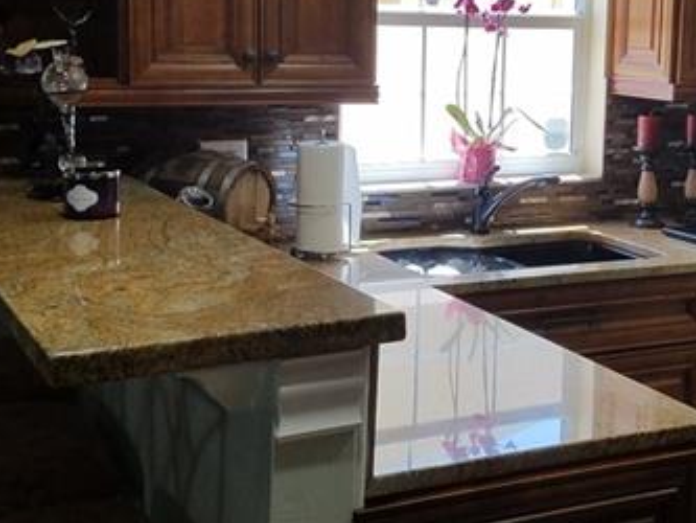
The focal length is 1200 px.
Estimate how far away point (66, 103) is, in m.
2.71
